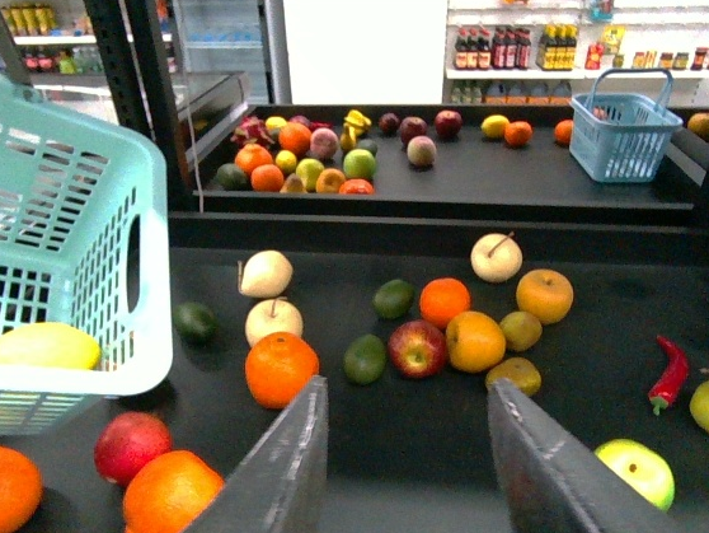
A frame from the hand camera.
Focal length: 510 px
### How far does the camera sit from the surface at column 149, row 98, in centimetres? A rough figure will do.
100 cm from the camera.

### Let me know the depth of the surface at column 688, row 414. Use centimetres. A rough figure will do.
It's 65 cm away.

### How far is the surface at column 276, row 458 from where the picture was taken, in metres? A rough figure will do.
The surface at column 276, row 458 sits about 0.07 m away.

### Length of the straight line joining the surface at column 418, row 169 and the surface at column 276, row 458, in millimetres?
Roughly 1566 mm.

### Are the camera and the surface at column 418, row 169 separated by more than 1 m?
Yes

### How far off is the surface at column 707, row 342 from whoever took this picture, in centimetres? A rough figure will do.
77 cm, roughly.

